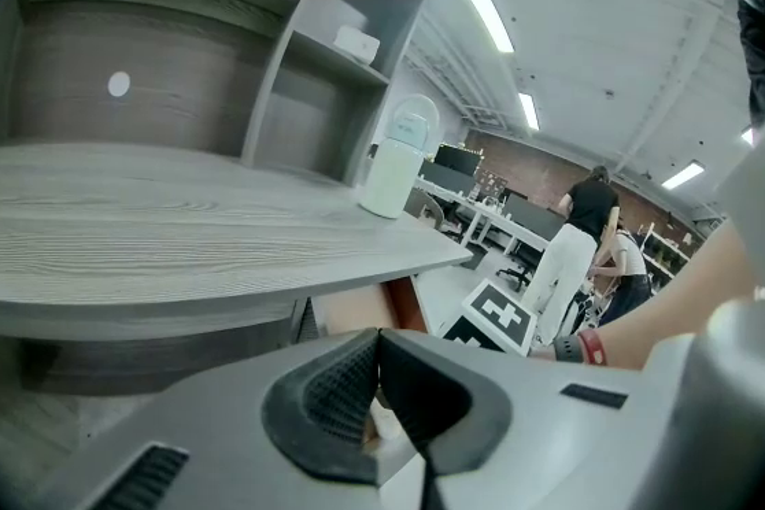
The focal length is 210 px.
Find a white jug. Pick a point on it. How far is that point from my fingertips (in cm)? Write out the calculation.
Where the fingertips would meet: pixel (387, 324), depth ≈ 11.0 cm
White jug: pixel (398, 162), depth ≈ 32.1 cm
Forward = object depth − fingertip depth = 32.1 − 11.0 = 21.1 cm
Right of the fingertips ≈ 3.2 cm
Down from the fingertips ≈ -16.1 cm
Straight-line distance = √(forward² + right² + down²) = √(21.1² + 3.2² + (-16.1)²) = 26.7 cm
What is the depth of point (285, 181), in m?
0.346
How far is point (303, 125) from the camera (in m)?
0.464
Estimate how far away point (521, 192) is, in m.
3.629
